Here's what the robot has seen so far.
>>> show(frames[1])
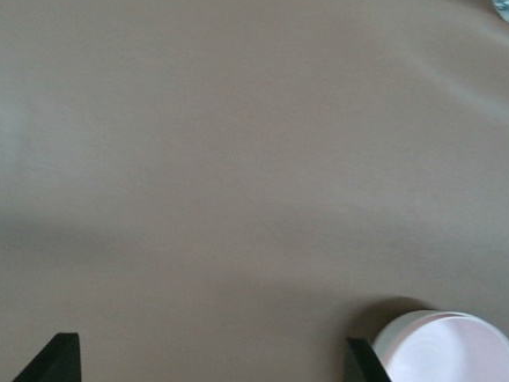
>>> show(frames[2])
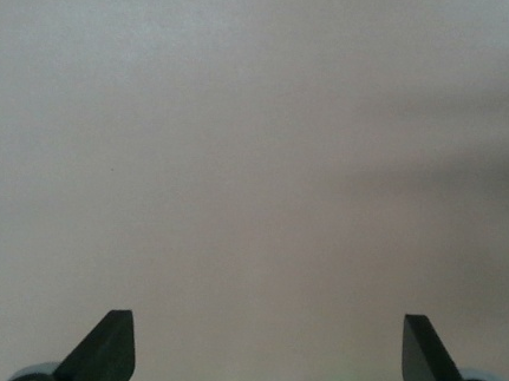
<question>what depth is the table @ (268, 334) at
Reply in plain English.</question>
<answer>Approximately 69 centimetres.</answer>
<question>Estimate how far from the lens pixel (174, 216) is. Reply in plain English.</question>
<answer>Maybe 65 centimetres.</answer>
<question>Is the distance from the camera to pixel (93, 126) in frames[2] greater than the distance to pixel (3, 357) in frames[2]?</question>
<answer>Nope.</answer>
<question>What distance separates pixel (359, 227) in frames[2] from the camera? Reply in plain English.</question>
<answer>Estimated at 63 centimetres.</answer>
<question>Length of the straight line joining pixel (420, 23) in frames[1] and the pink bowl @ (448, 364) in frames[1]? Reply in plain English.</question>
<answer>30 centimetres</answer>
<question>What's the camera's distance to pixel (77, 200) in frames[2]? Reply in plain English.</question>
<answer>66 centimetres from the camera.</answer>
